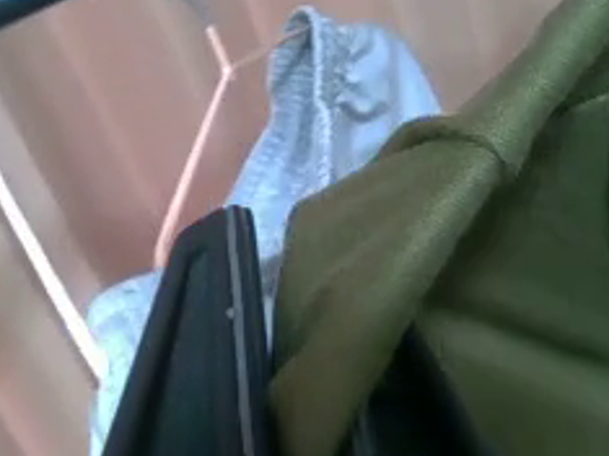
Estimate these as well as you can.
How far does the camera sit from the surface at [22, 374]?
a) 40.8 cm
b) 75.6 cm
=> b) 75.6 cm
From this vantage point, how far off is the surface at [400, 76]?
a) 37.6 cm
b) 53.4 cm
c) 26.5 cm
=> b) 53.4 cm
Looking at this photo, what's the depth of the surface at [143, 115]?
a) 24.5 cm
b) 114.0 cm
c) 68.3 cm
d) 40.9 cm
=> c) 68.3 cm
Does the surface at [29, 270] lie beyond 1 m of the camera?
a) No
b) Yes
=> a) No
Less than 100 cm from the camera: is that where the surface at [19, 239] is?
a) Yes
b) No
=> a) Yes
